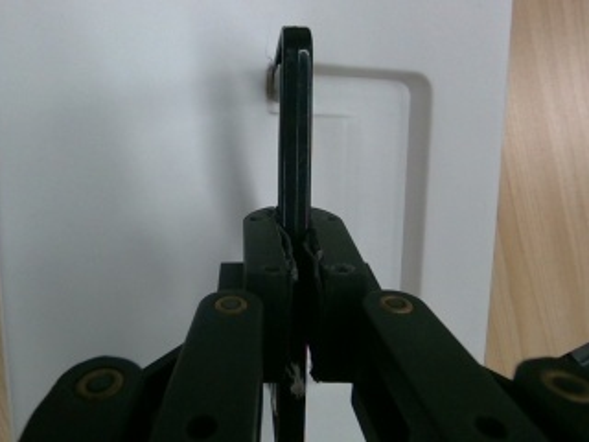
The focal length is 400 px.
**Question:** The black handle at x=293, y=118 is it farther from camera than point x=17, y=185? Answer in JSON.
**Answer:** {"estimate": false}

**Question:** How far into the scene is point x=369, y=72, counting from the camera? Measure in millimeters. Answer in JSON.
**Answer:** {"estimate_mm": 204}

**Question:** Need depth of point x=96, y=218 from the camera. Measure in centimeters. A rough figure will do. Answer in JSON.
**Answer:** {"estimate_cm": 17}

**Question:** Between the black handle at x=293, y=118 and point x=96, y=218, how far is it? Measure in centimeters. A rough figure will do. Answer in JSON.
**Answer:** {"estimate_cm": 12}

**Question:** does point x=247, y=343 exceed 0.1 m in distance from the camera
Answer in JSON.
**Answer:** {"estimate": false}

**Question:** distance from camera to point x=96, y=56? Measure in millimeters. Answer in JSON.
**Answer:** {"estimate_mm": 164}

